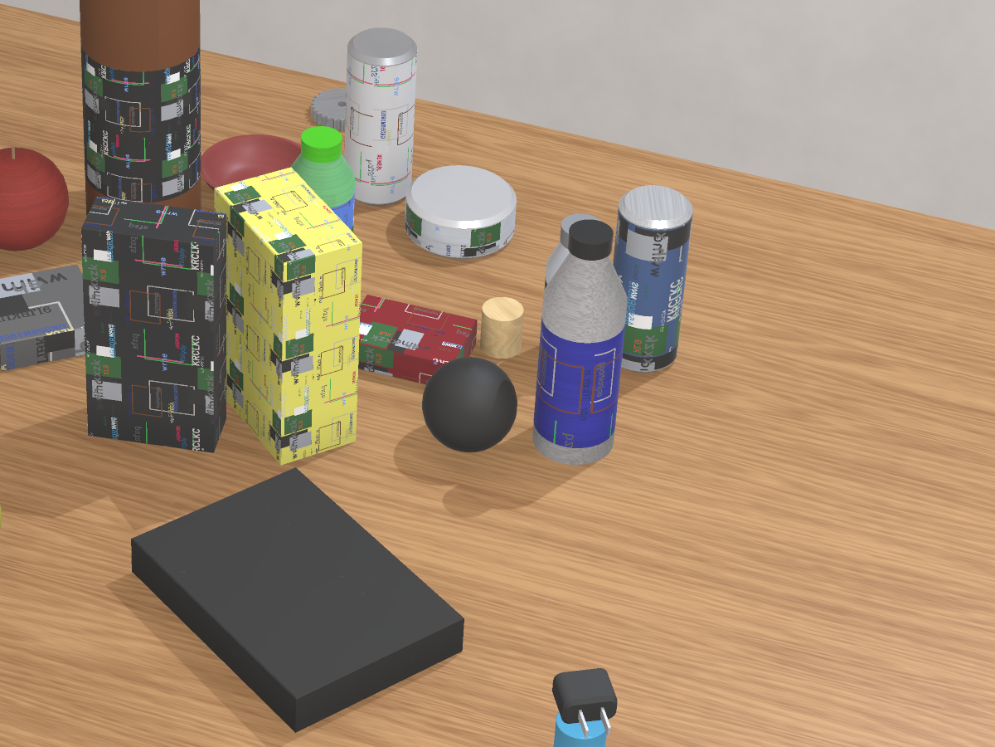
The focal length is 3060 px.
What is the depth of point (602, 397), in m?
2.115
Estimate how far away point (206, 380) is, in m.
2.095
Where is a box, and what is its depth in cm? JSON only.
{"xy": [297, 598], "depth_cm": 197.1}
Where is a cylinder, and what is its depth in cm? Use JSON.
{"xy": [502, 327], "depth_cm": 222.2}
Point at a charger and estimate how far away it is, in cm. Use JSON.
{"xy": [584, 697], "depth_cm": 170.6}
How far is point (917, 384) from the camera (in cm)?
224.1
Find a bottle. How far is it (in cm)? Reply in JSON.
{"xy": [580, 351], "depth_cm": 208.5}
